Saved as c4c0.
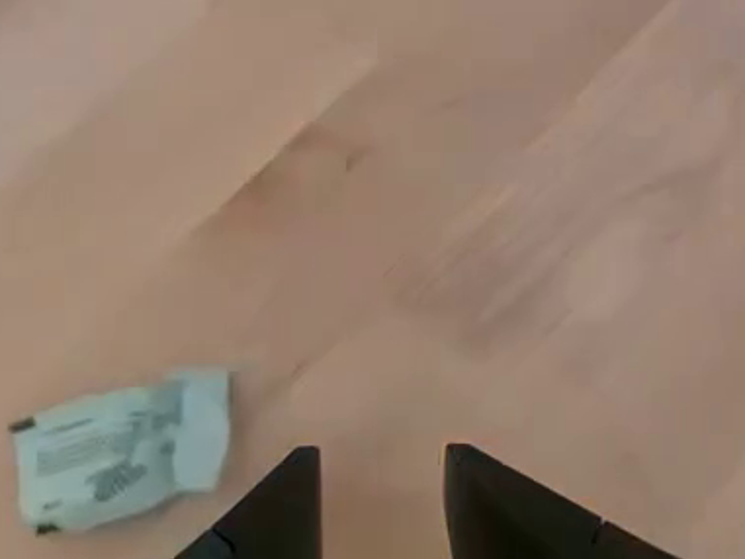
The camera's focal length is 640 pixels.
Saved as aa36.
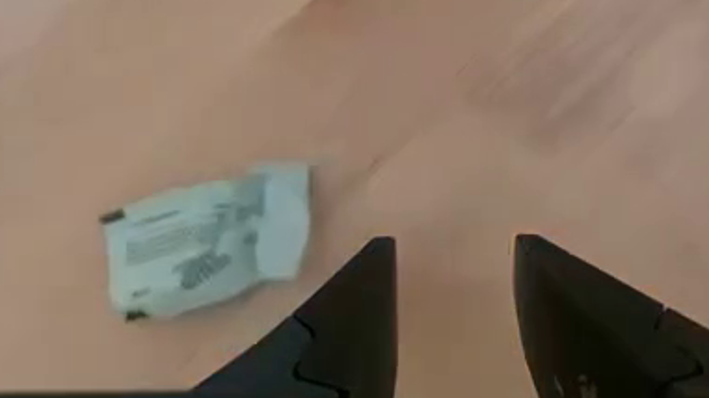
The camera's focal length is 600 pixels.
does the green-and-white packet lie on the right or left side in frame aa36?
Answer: Left.
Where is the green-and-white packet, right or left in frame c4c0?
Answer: Left.
